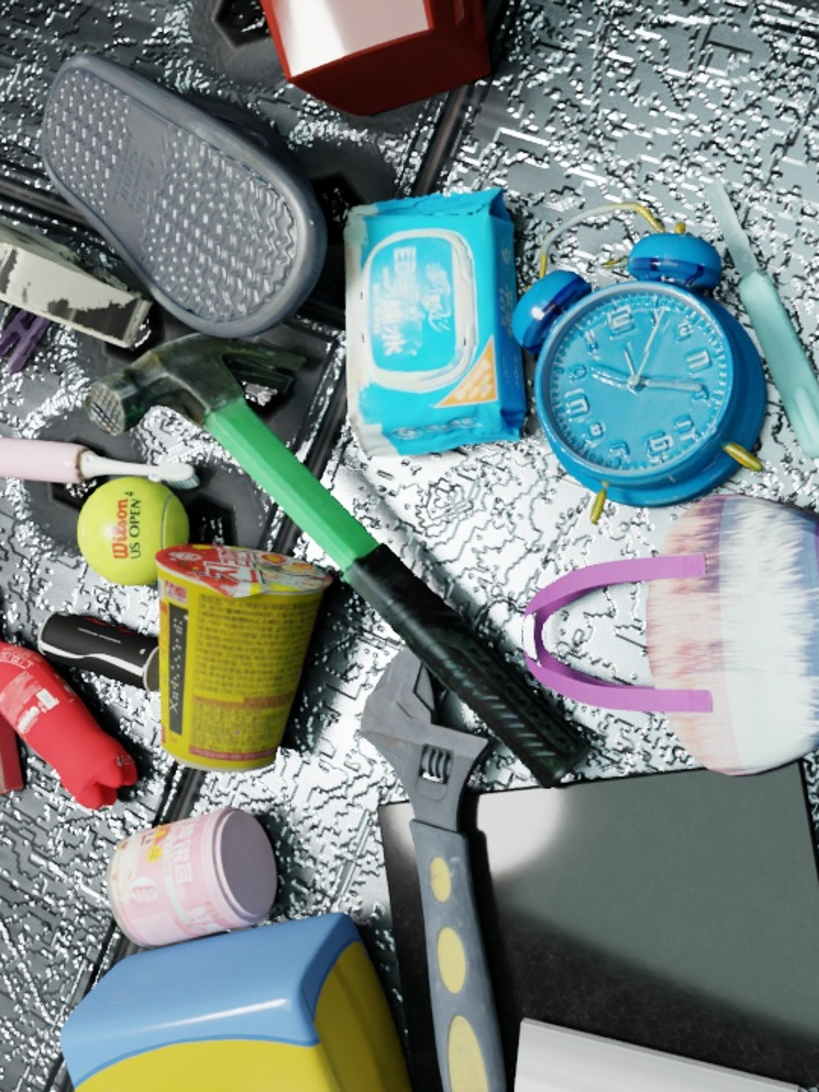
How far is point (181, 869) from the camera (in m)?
0.768
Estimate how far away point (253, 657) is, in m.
0.739
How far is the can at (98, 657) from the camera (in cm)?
85.1
